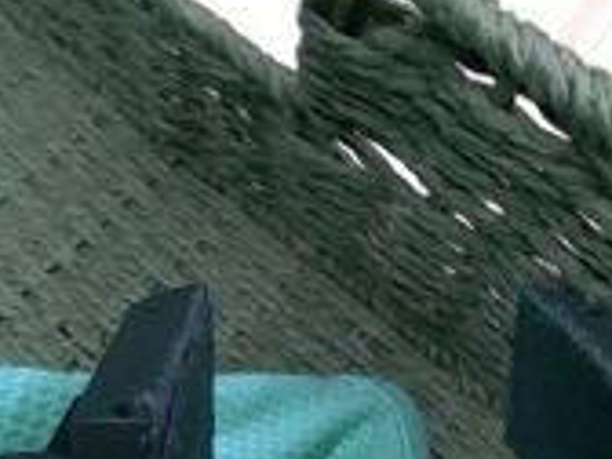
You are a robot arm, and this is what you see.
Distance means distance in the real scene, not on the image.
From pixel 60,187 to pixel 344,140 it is 9.7cm.
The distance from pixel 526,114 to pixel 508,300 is 5.3cm.
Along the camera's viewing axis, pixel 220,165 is 20.2cm out.
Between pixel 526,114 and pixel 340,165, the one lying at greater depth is pixel 340,165.
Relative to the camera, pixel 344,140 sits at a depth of 14.8cm.
